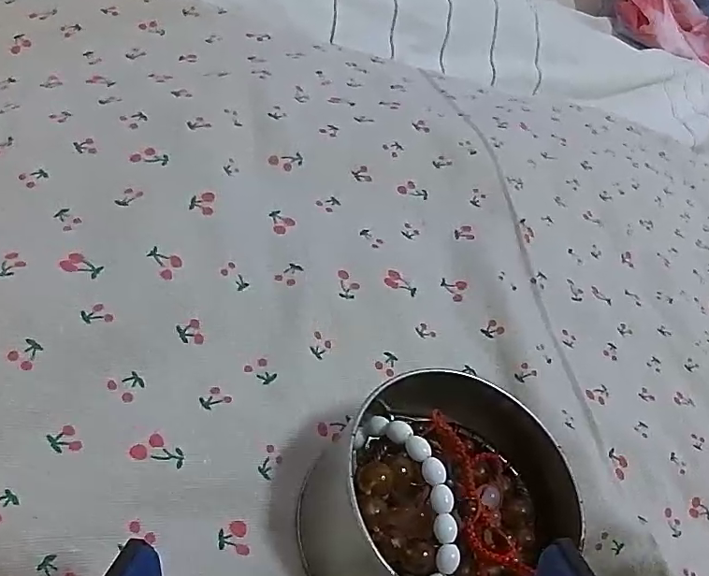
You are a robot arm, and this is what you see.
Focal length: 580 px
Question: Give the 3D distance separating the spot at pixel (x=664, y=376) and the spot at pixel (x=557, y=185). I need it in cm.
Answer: 15.7

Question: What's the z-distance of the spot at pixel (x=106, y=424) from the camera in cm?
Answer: 18.1

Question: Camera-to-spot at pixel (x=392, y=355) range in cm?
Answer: 26.1

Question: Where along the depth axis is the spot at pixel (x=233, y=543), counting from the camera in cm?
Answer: 17.5

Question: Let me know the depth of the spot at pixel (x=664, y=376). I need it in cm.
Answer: 32.5

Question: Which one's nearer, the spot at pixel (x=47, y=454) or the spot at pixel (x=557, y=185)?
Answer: spot at pixel (x=47, y=454)

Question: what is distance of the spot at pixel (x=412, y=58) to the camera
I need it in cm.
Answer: 48.4

